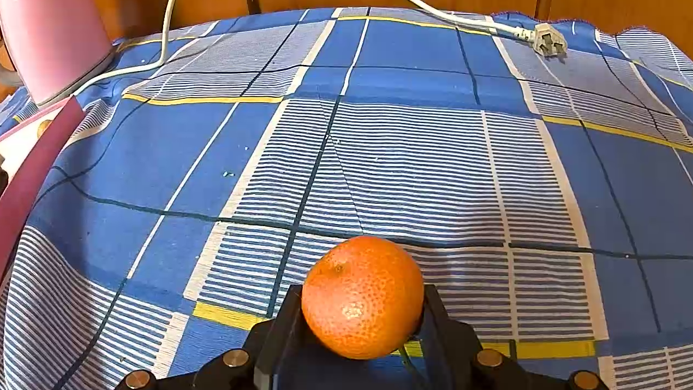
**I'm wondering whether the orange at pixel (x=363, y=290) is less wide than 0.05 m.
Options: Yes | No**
Yes

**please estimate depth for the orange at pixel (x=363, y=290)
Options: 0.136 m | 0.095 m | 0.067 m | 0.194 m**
0.095 m

